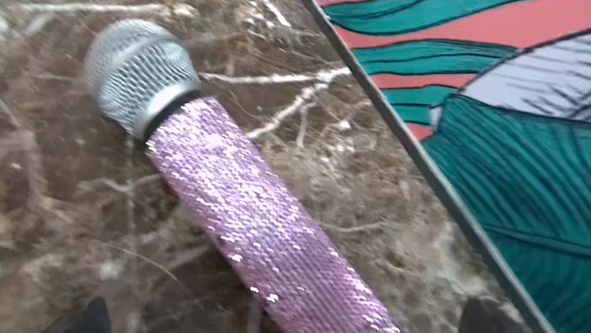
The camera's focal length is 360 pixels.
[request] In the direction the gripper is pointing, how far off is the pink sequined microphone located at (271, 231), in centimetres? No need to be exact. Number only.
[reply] 5
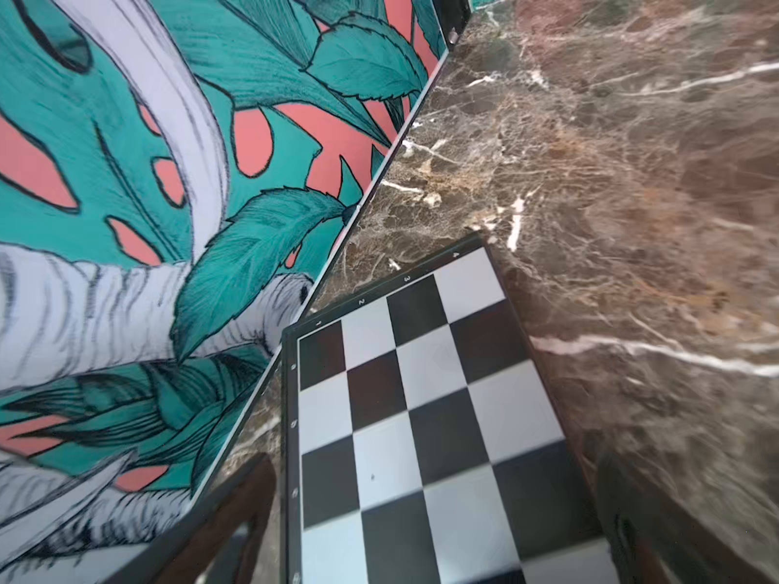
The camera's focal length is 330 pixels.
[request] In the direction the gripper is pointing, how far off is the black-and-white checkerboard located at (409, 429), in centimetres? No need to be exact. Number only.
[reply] 5
